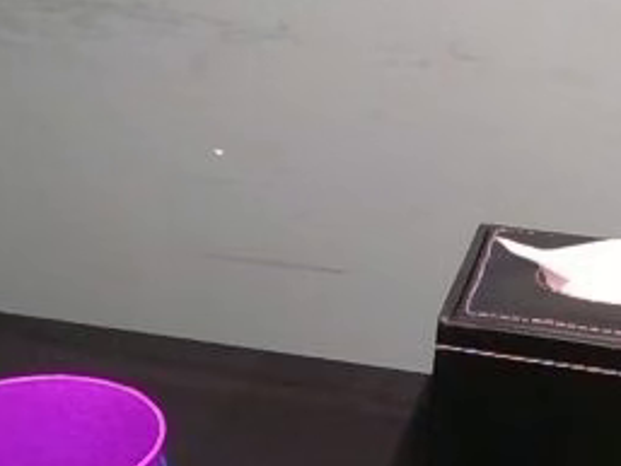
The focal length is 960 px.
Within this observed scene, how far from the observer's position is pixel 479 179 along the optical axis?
0.734m

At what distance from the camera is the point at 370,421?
1.491 feet

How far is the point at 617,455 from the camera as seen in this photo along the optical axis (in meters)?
0.331

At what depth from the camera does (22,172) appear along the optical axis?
2.762 ft

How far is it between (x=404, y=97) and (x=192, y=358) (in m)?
0.308

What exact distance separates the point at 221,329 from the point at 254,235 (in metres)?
0.094

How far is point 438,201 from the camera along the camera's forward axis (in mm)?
747

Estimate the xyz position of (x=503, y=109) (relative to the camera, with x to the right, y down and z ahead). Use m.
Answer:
(0.145, -0.090, 0.714)

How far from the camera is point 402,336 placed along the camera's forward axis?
0.788 meters

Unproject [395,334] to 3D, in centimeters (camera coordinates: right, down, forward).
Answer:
(7.1, 8.6, 78.9)

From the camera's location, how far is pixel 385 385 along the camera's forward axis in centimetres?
49.1

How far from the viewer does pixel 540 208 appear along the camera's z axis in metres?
0.726

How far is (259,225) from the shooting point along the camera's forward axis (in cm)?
79.4

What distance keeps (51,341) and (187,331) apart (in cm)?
31.7

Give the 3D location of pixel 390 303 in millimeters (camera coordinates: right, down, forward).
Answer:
(66, 59, 782)
